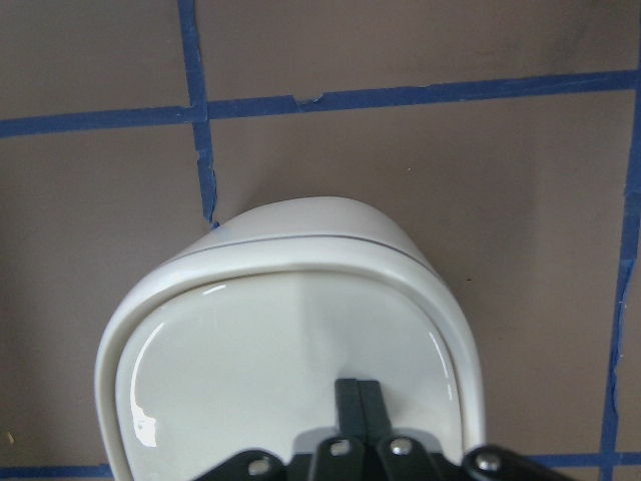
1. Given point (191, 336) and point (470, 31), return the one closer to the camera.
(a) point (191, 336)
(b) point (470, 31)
a
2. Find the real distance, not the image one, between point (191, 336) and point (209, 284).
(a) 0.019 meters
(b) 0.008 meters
a
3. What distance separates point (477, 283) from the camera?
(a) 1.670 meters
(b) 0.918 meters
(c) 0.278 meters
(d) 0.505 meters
c
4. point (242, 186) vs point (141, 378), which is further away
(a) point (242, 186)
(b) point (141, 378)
a
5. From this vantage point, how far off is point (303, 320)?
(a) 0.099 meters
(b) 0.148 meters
b
